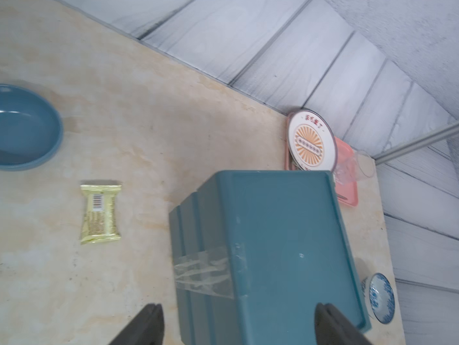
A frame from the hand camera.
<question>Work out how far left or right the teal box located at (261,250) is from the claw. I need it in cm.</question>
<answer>Right: 3.1 centimetres.</answer>
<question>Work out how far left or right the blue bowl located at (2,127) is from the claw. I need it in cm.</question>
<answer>Left: 33.6 centimetres.</answer>
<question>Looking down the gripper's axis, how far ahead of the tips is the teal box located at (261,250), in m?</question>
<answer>0.112 metres.</answer>
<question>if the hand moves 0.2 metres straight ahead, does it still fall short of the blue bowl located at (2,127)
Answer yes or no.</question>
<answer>Yes.</answer>
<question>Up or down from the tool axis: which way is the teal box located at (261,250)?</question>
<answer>Down.</answer>
